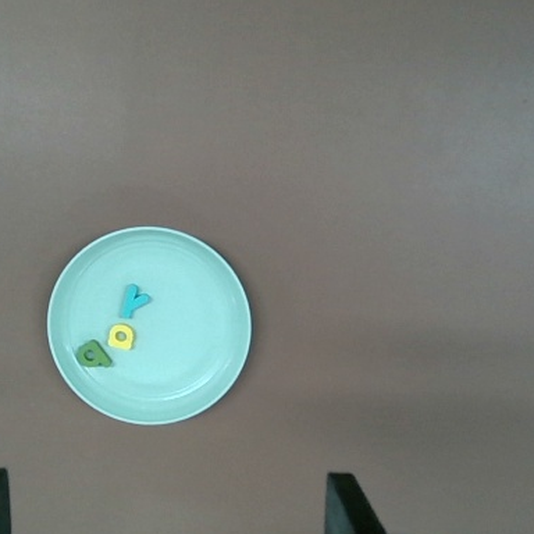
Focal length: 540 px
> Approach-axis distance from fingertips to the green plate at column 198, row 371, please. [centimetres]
about 38.0 cm
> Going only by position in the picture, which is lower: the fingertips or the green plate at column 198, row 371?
the fingertips
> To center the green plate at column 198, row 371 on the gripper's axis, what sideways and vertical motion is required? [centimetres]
right by 0.4 cm; down by 7.0 cm
